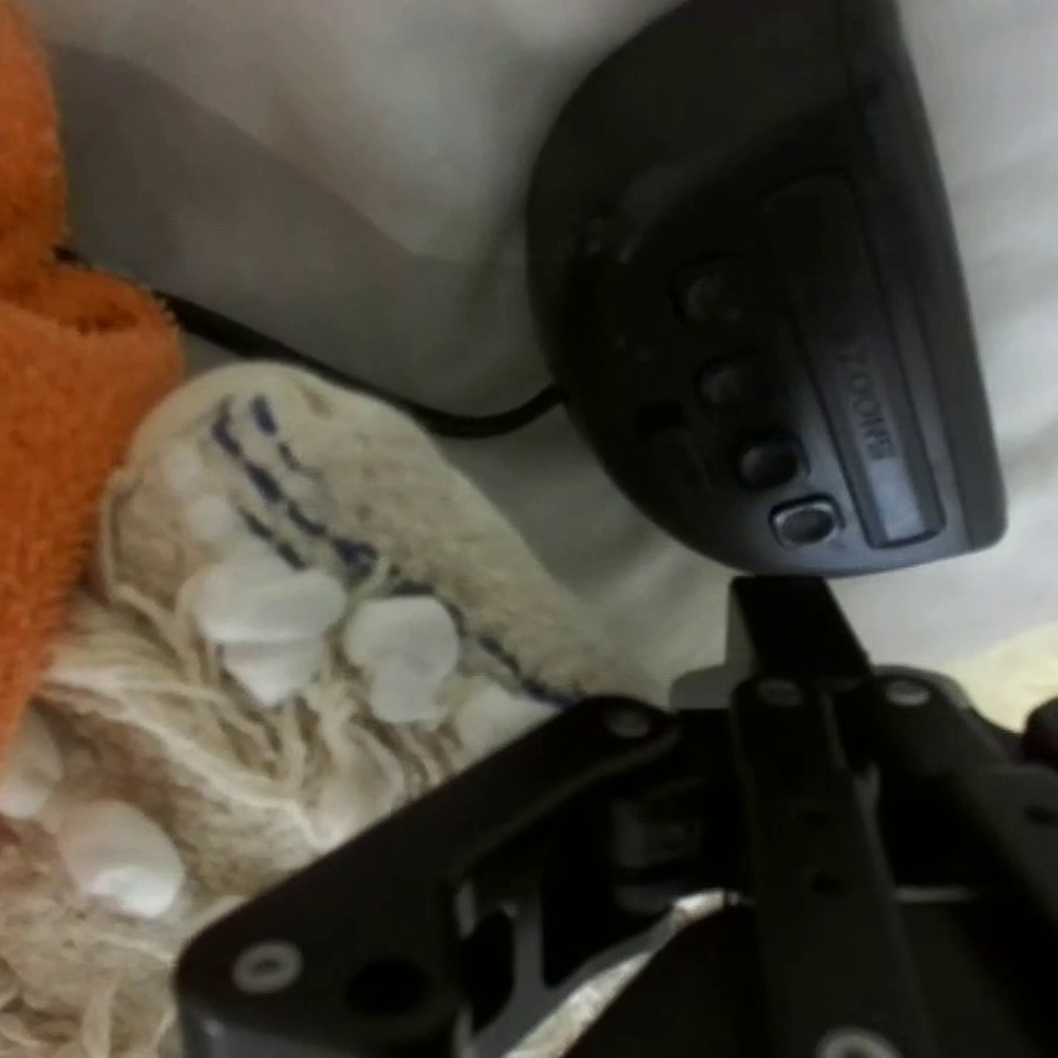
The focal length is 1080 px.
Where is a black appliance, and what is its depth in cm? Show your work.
Location: (745, 278)
Edges: (541, 337), (957, 251)
Size in pixels = √((957 − 541)² + (337 − 251)²) = 425 px
Physical size ≈ 6.1 cm
Depth = focal length × physical size / size in pixels = 1080 × 6.1 / 425 = 15.5 cm
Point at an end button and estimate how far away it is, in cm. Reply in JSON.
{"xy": [807, 520], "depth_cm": 17.4}
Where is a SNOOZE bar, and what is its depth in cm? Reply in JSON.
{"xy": [869, 396], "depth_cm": 15.8}
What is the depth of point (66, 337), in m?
0.118
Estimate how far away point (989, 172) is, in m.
0.174
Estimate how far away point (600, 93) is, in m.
0.151
